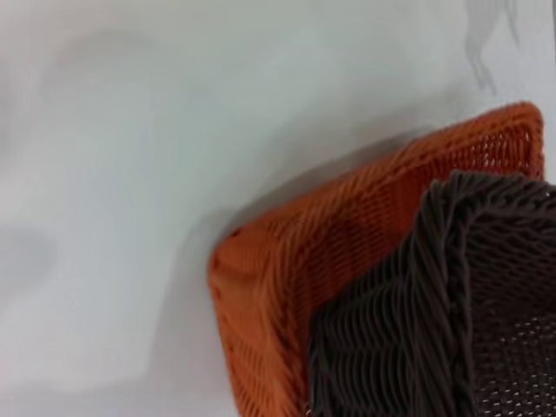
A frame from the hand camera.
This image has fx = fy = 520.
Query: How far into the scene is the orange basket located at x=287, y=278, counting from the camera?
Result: 23.5 cm.
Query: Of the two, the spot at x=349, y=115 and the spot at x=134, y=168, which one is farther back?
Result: The spot at x=349, y=115.
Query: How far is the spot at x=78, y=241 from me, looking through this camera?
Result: 26.2 cm.
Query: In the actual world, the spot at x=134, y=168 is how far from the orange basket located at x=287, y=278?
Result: 10.3 cm.
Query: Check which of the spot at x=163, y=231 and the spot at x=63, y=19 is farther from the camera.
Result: The spot at x=163, y=231.
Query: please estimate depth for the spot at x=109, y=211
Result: 27.0 cm.
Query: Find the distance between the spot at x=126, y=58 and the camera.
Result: 26.0 cm.
